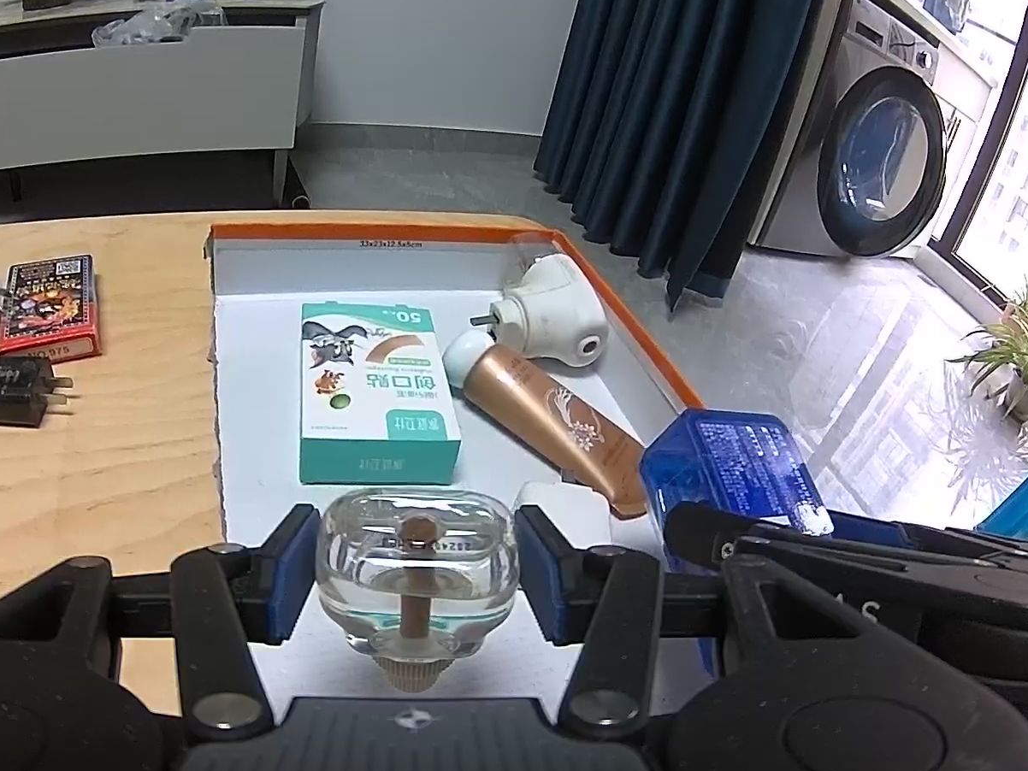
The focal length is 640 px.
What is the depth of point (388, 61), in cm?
153.7
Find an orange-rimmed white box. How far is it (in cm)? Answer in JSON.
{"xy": [627, 320], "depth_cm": 36.1}
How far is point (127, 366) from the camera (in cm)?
32.9
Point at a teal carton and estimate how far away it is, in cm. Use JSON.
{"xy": [375, 402], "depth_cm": 28.7}
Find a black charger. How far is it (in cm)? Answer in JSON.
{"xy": [7, 385], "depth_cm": 27.2}
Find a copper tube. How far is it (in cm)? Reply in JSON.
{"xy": [550, 419], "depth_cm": 31.4}
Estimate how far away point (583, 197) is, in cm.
147.4
